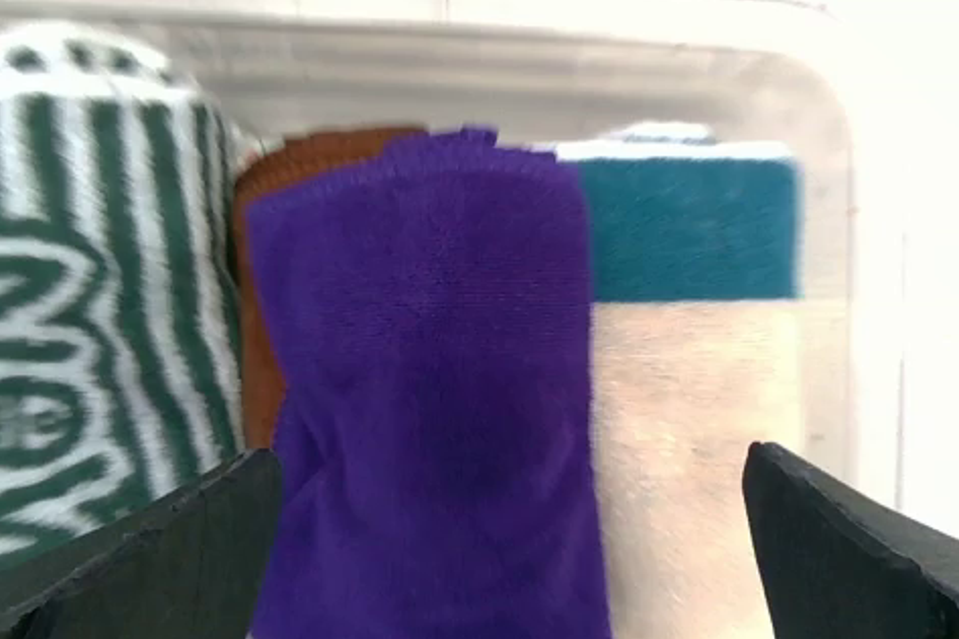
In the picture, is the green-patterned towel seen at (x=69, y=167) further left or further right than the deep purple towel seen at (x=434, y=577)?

left

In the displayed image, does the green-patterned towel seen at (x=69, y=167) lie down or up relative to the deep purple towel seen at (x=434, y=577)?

up

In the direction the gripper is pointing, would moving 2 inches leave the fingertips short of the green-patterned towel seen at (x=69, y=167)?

yes

